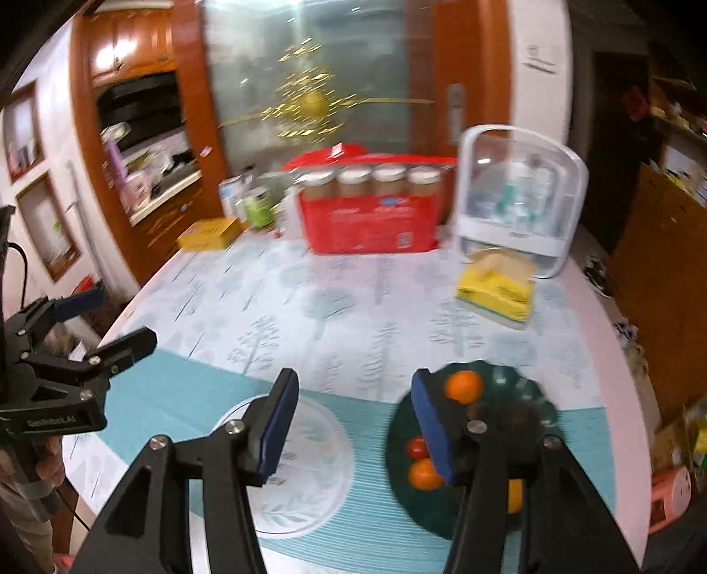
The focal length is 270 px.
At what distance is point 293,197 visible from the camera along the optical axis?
0.605 meters

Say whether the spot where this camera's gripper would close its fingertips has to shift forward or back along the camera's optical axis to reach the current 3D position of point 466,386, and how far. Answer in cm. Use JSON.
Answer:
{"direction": "forward", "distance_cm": 17.1}

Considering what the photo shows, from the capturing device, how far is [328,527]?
0.224m

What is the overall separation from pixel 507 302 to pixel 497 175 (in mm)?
269

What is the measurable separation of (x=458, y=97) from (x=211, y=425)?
2.629 ft

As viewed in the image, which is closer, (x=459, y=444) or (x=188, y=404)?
(x=459, y=444)

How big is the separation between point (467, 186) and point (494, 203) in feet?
0.284

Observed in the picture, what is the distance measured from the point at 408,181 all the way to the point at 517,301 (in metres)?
0.295

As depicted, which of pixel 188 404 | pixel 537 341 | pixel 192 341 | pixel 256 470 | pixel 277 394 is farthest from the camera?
pixel 192 341

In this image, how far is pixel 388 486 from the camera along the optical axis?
25.8cm

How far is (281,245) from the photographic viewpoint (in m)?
0.647

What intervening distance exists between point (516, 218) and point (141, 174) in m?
1.786

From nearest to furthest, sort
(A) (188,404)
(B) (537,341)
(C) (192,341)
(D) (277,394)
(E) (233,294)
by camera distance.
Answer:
(D) (277,394)
(A) (188,404)
(B) (537,341)
(C) (192,341)
(E) (233,294)

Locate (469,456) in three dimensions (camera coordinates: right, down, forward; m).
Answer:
(0.036, 0.048, 0.069)

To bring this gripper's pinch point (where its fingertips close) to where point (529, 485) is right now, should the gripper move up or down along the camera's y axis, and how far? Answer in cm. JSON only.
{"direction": "down", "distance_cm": 2.2}

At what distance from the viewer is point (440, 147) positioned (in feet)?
1.820

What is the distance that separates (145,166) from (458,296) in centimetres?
183.9

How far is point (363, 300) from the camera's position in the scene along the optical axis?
485mm

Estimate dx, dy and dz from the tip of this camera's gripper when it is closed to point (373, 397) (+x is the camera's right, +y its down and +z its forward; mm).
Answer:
(24, 90, 219)

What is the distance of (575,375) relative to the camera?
0.322m

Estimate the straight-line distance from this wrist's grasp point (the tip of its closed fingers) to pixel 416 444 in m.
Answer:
0.197

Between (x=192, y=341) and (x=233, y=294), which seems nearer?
(x=192, y=341)

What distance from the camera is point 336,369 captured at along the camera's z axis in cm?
38.5

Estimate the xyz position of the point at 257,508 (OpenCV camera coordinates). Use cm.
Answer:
(-11.7, 24.6, 23.9)

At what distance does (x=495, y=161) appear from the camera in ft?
1.392

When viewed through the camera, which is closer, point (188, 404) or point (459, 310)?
point (188, 404)

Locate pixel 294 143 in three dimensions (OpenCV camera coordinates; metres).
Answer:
(-0.167, -0.442, 0.637)
